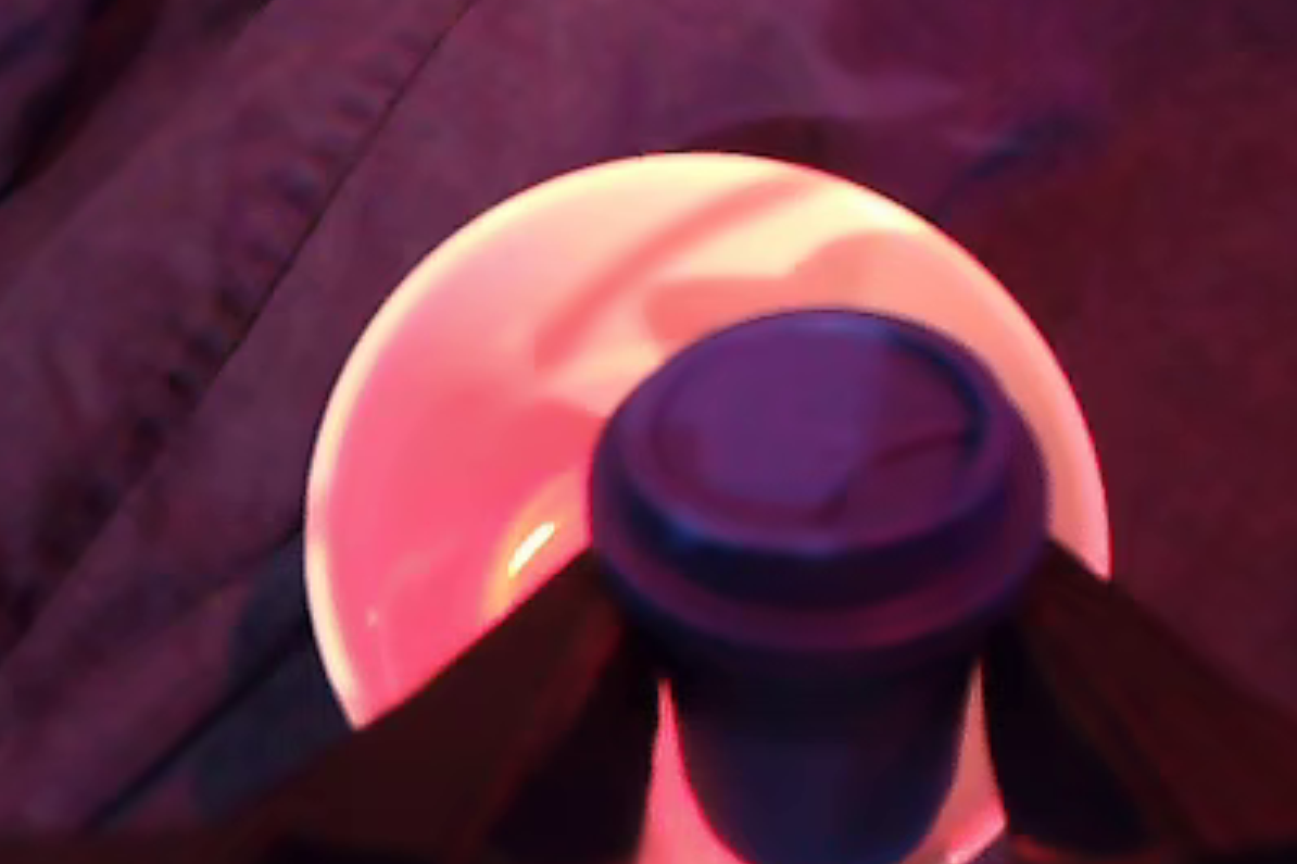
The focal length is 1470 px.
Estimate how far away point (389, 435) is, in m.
0.152
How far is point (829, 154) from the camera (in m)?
0.237
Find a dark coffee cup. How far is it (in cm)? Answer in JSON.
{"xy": [819, 487], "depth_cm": 9.8}
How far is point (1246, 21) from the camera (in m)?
0.280
